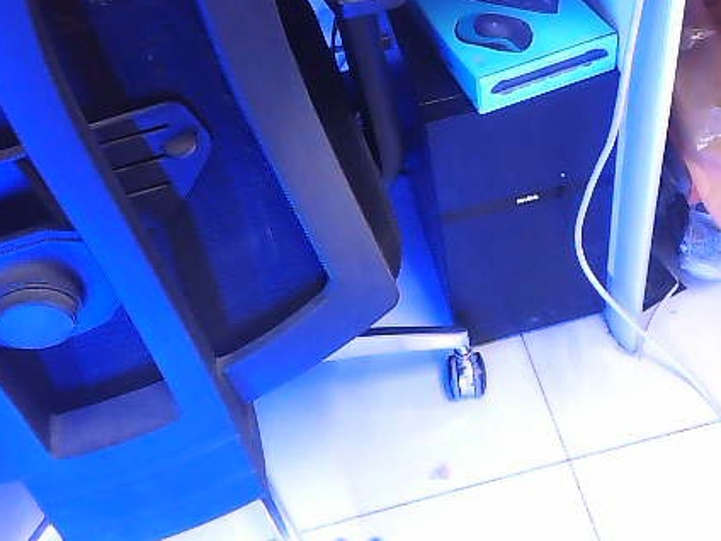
The segment joining the teal box seen at 502,0 and the spot at 703,216 has a length of 16 in.
Comparing the chair caster seen at 465,375 and the dark computer case seen at 510,205, the smaller distance from the camera belongs to the dark computer case.
The estimated depth of the teal box seen at 502,0 from the camera is 32 in.
From where the picture was taken, the spot at 514,136 is about 32 in away.
Out of the spot at 84,499 and the spot at 703,216, the one further from the camera is the spot at 703,216.
Compared with the spot at 60,74, the spot at 624,312 is farther from the lens by 23 in.
